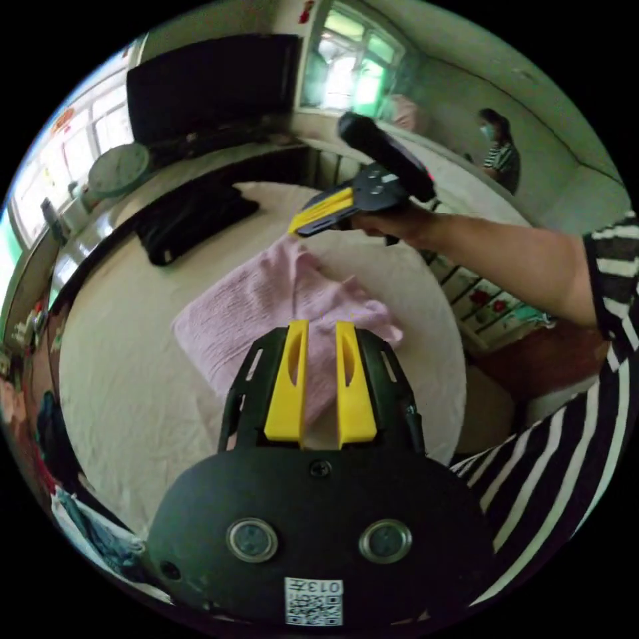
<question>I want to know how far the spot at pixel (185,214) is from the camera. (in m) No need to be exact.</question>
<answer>Approximately 0.36 m</answer>
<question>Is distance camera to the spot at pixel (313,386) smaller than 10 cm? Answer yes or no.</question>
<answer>No</answer>
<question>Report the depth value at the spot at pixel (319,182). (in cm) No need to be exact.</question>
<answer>Approximately 88 cm</answer>
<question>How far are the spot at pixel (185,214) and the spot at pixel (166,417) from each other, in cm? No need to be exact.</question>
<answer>Approximately 47 cm</answer>
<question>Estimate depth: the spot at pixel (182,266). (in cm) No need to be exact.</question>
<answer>Approximately 34 cm</answer>
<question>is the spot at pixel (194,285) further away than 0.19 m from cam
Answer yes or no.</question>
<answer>Yes</answer>
